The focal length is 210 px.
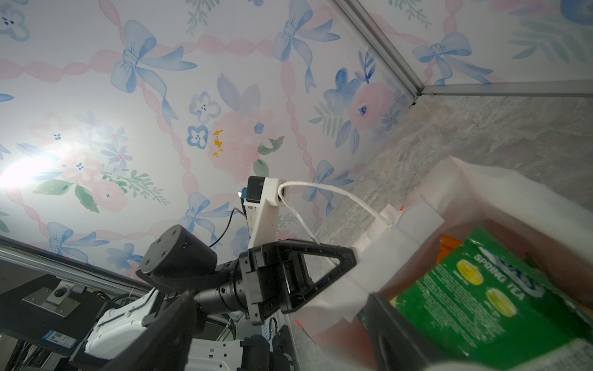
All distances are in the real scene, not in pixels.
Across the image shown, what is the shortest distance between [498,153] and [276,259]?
0.441m

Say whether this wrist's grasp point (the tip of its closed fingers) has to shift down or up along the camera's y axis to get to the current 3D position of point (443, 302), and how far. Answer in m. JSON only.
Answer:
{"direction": "down", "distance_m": 0.029}

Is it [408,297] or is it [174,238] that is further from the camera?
[174,238]

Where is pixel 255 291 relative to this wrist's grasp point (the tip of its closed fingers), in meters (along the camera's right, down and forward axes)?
(-0.023, 0.043, 0.103)

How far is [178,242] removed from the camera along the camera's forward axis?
0.219 metres

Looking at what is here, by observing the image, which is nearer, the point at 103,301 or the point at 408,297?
the point at 408,297

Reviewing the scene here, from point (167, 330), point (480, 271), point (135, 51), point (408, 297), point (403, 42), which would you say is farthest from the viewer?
point (403, 42)

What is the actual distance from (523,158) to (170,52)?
71.8 centimetres

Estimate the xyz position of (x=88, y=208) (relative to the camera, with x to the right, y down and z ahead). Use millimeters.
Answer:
(-539, 61, 582)

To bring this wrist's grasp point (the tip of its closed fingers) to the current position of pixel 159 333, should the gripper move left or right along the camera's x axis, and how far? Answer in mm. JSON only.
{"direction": "left", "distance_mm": 39}

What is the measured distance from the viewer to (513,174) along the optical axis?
0.471 feet

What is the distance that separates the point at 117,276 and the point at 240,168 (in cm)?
53.2

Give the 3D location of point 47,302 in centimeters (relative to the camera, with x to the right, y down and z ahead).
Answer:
(-67.4, 31.8, 59.9)

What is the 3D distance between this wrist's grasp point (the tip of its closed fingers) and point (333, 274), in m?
0.128

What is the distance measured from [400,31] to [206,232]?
75.3 centimetres

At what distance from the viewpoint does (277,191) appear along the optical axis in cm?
24.0

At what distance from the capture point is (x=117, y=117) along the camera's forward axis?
0.508 meters

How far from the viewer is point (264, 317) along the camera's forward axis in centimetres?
20.3

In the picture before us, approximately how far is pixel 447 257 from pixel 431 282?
2.1 centimetres

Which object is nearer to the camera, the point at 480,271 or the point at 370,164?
the point at 480,271

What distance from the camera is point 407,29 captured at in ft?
1.617

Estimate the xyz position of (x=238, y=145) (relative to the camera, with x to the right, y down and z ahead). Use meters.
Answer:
(-0.121, -0.107, 0.597)

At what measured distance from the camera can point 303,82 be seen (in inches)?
22.94

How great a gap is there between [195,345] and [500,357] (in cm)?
49.9

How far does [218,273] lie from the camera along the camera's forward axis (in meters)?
0.250

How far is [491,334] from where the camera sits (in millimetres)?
132

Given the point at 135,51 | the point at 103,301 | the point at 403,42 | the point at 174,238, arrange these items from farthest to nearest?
the point at 103,301
the point at 403,42
the point at 135,51
the point at 174,238
